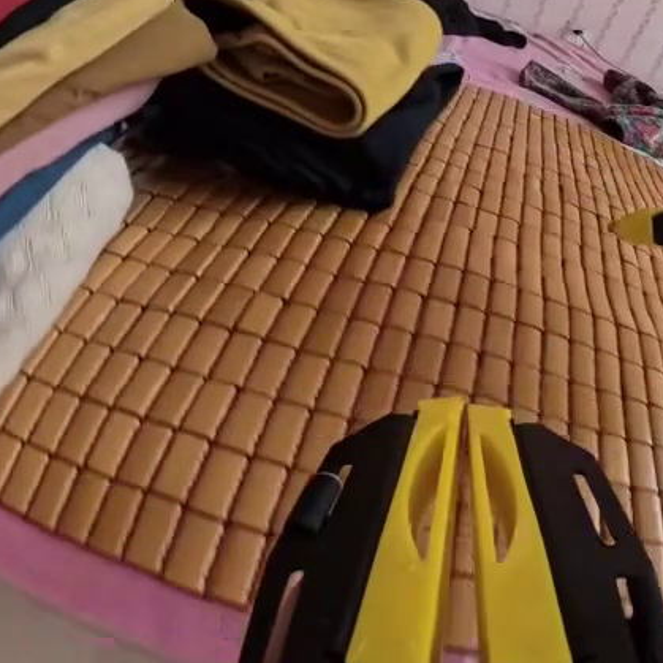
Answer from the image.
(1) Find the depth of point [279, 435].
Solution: Roughly 11.2 in.
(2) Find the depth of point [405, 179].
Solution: Roughly 19.6 in.
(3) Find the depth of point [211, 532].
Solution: Roughly 9.5 in.
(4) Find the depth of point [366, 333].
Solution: Roughly 13.5 in.
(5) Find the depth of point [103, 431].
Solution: Roughly 11.0 in.
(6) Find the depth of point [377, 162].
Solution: Roughly 16.9 in.
